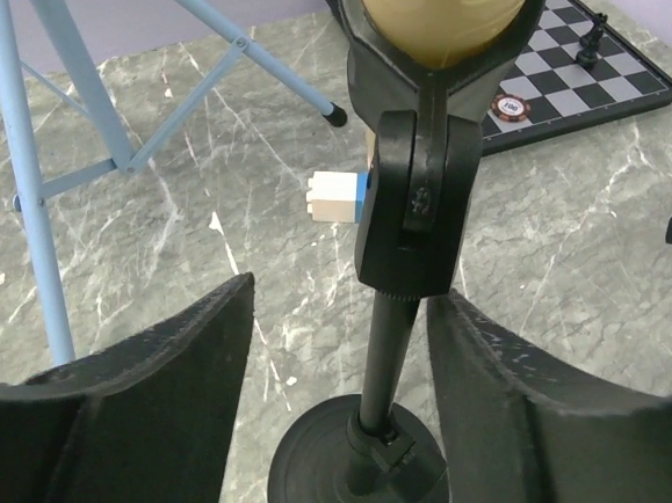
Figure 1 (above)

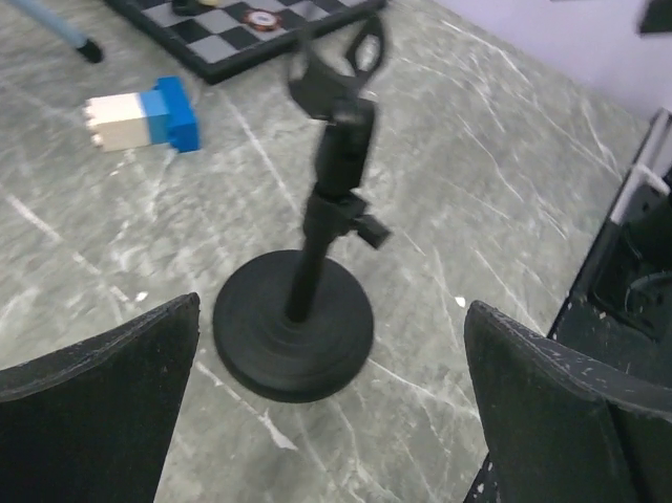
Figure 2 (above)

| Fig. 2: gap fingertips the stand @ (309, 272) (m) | 0.112 |
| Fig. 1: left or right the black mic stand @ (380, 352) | right |
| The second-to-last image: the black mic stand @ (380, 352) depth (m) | 0.148 |
